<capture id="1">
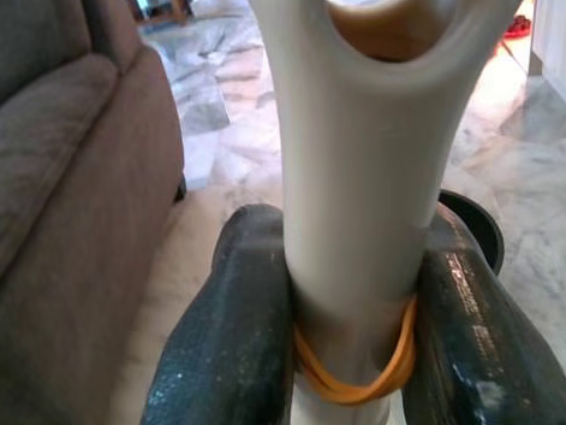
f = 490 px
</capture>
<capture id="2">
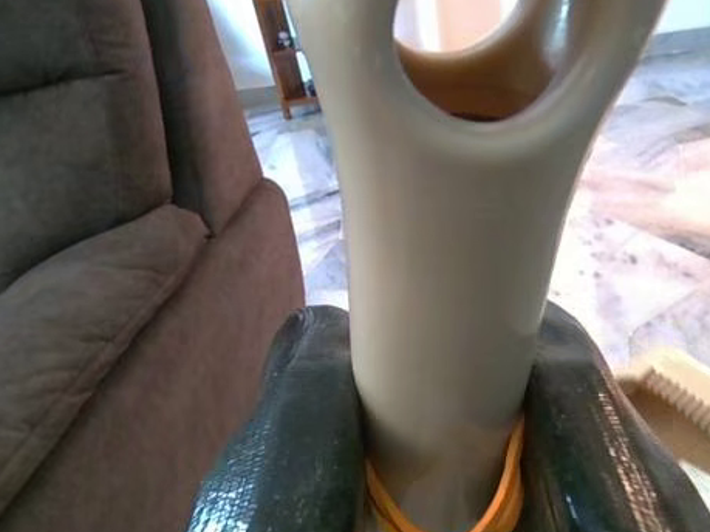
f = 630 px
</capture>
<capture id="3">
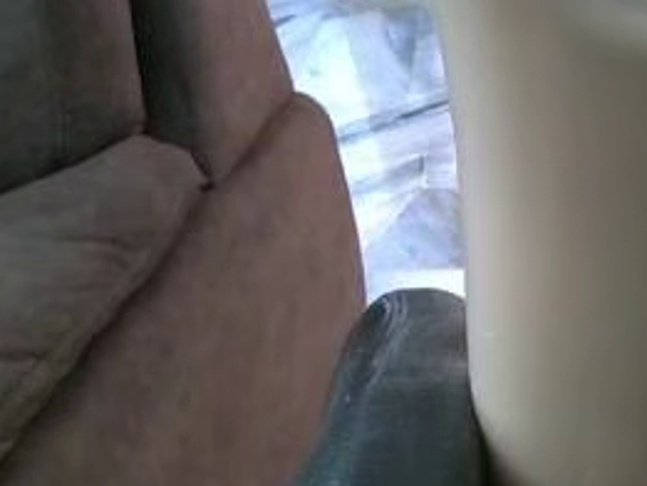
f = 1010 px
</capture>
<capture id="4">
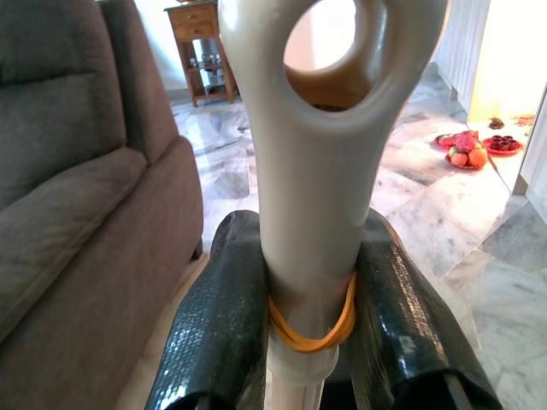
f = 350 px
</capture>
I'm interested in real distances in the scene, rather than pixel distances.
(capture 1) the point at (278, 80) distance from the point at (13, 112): 95.4 centimetres
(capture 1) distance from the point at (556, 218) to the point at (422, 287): 120.8 centimetres
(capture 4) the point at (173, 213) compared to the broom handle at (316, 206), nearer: The broom handle at (316, 206)
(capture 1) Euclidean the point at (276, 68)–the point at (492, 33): 2.9 centimetres
